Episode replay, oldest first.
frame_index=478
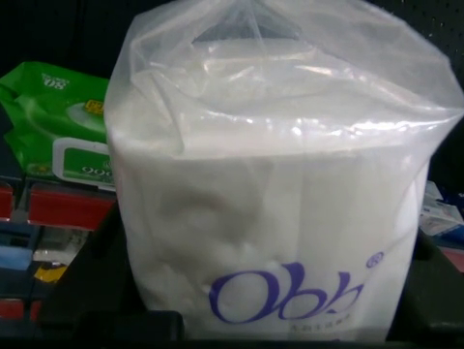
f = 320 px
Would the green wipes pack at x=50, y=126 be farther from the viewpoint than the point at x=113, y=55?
no
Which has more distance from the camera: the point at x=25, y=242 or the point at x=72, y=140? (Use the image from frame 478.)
the point at x=25, y=242
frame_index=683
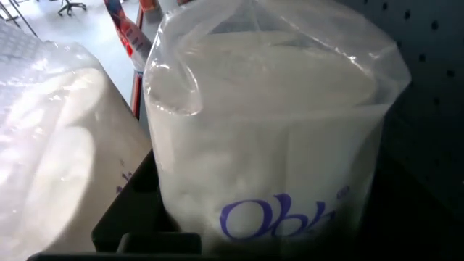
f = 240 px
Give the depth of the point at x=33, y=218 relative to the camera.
103 mm
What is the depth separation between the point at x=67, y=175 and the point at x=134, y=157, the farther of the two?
50 mm
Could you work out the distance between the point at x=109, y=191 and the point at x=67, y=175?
22 mm
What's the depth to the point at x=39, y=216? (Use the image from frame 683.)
103 mm
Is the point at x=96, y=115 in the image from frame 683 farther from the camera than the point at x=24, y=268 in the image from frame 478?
no
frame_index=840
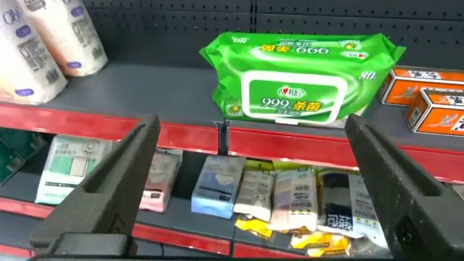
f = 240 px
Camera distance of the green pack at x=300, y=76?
237 mm
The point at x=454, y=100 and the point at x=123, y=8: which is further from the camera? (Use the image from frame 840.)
the point at x=123, y=8
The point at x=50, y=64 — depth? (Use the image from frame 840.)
376 mm
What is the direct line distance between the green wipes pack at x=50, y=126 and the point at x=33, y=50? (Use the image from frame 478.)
251 mm
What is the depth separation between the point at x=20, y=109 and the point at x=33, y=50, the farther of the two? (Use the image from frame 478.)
181 mm
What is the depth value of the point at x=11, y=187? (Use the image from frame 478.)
287 mm
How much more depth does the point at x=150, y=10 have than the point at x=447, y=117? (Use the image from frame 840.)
273 mm
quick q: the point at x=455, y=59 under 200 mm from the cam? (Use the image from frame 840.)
no
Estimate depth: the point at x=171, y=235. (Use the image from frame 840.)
635 mm
